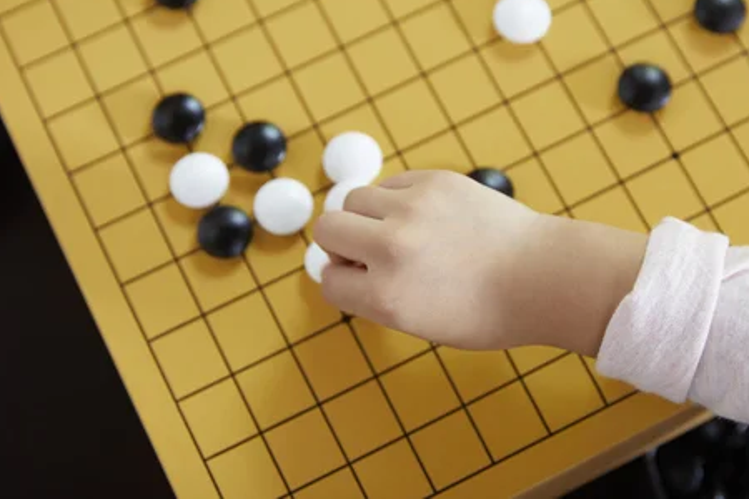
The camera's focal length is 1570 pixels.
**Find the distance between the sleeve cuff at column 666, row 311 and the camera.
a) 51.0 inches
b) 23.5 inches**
b) 23.5 inches

